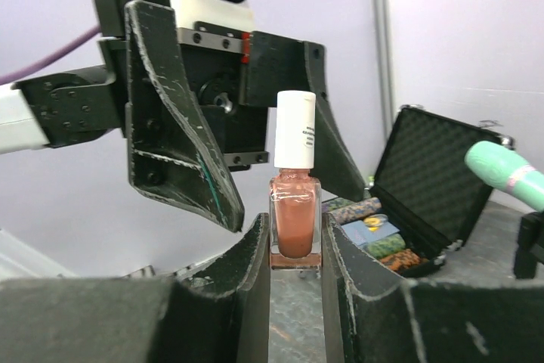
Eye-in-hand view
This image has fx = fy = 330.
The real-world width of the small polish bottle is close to 1.8 cm.
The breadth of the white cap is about 1.5 cm.
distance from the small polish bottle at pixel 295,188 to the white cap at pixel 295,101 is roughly 3.5 cm
